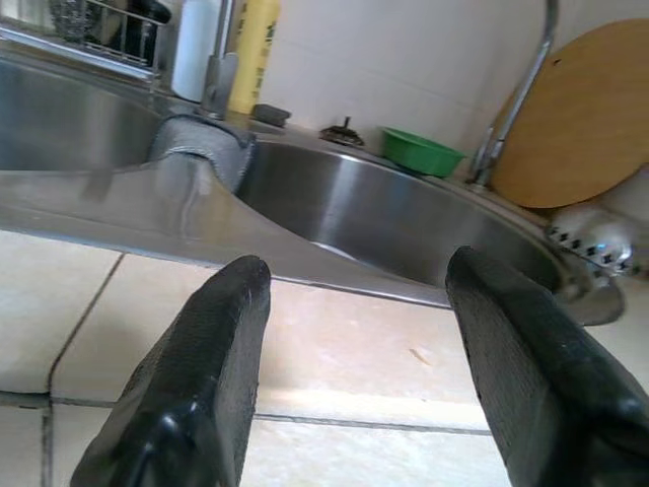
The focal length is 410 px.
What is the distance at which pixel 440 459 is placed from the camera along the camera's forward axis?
0.154 meters

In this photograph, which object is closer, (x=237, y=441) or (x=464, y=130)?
(x=237, y=441)

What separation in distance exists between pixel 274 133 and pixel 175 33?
0.183m

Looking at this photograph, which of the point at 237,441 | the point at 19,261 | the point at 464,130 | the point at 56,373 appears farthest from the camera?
the point at 464,130

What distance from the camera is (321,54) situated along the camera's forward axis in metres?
0.627

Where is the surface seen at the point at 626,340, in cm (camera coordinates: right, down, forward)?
(19.0, 6.4, 25.6)

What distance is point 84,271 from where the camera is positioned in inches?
5.98

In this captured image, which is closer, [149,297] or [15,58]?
[149,297]

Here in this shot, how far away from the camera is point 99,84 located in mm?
507

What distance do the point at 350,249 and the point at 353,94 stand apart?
25.4cm

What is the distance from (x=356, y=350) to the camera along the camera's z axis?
6.23 inches

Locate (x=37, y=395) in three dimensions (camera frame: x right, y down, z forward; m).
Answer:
(-0.081, 0.044, 0.114)

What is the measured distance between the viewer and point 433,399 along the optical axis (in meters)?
0.146

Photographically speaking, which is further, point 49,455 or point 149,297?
point 149,297

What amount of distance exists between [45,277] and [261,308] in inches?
3.78

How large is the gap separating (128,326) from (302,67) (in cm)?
57.6

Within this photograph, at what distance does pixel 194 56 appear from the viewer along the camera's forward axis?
21.34 inches

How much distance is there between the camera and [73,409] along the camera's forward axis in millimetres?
117

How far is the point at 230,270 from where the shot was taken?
0.094 m

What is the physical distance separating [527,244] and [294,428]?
0.450m

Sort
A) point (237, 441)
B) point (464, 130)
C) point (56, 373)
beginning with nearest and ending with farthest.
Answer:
point (237, 441), point (56, 373), point (464, 130)

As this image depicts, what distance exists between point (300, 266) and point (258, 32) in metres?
0.463

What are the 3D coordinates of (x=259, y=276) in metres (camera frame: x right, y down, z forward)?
(-0.015, 0.009, 0.096)
